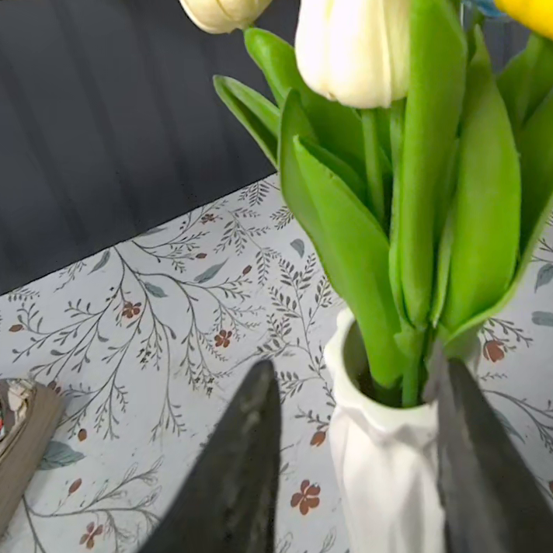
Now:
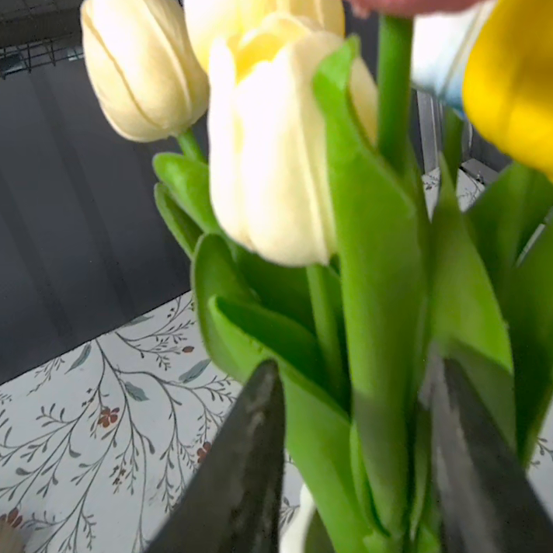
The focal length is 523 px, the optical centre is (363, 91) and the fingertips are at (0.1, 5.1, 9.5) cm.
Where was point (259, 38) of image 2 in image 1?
out of view
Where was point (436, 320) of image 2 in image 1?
[464, 156]
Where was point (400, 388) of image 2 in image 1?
[434, 203]
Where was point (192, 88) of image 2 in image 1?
out of view
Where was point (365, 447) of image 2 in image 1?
[404, 254]
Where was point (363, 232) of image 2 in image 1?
[429, 65]
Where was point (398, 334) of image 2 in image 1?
[442, 153]
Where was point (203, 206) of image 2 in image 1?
[285, 70]
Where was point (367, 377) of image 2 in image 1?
[416, 187]
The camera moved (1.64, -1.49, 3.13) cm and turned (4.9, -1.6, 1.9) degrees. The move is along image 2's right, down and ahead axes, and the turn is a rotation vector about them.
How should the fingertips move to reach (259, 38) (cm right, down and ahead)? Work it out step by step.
Same point in image 1: out of view, so can't triangulate
Depth ≈ 9.2 cm
Right of the camera = (x - centre x) · depth / focal length = (259 - 363) · 9.2 / 523 = -1.8 cm
Down from the camera = (y - centre y) · depth / focal length = (38 - 91) · 9.2 / 523 = -0.9 cm
From the fingertips = (right, down, depth) - fingertips = (-1.8, -0.9, 9.2) - (0.1, 5.1, 9.5) = (-1.9, -6.0, -0.3) cm
Would closing now pinch that exact spot? no
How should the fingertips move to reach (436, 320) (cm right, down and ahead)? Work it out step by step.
Same point in image 1: (464, 156)
Lens distortion: small, but non-square pixels can throw off triangulation
Depth ≈ 9.6 cm
Right of the camera ≈ 1.3 cm
Down from the camera ≈ 3.9 cm
From the fingertips = (right, down, depth) - fingertips = (1.3, 3.9, 9.6) - (0.1, 5.1, 9.5) = (1.2, -1.2, 0.1) cm
Would closing now pinch that exact spot? maybe
